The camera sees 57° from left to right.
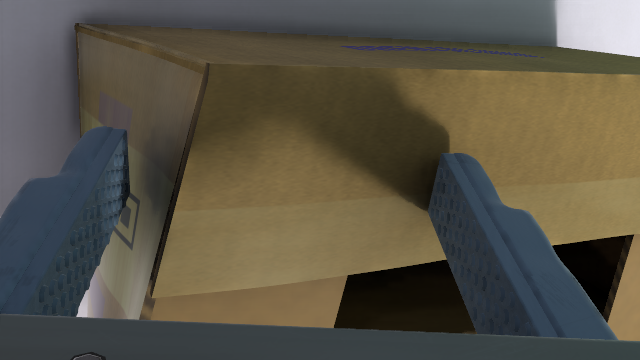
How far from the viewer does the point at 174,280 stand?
0.144 metres

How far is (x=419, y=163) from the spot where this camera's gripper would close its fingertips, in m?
0.038

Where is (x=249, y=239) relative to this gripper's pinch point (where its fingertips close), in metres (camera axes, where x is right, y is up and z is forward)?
(-0.008, -0.017, -0.014)

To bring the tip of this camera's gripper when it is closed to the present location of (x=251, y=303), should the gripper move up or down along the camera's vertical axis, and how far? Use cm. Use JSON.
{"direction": "down", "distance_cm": 3.6}

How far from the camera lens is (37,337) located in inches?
2.78

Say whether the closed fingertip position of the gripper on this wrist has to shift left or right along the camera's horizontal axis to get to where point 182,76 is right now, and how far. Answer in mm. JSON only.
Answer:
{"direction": "left", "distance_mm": 25}

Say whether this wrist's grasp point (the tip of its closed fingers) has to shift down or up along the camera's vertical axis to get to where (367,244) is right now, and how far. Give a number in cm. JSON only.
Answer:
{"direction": "down", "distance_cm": 2.0}

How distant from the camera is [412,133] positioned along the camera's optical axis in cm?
16.3

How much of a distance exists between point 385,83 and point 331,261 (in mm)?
50

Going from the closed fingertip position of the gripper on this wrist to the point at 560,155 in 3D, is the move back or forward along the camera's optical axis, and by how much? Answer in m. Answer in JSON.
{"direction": "forward", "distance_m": 0.026}

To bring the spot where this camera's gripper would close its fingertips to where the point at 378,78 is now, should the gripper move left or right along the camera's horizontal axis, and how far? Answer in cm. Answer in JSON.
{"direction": "right", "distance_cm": 2.5}

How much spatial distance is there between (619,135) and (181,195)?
0.148m

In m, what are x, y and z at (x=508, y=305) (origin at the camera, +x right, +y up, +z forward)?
(0.036, -0.024, 0.112)

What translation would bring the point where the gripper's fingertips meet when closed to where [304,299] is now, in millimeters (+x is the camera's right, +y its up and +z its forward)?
(5, -37, 8)

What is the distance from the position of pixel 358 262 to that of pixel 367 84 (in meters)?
0.050

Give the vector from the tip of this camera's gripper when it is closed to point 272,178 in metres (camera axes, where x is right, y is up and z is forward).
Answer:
(-0.002, -0.002, -0.016)

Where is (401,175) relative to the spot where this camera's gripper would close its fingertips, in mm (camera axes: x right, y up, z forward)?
(32, -1, 2)

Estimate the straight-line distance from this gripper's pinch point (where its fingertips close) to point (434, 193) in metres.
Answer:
0.042

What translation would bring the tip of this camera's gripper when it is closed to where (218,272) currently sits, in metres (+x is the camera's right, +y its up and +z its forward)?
(-0.016, -0.025, -0.016)

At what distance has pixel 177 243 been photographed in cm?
14.2
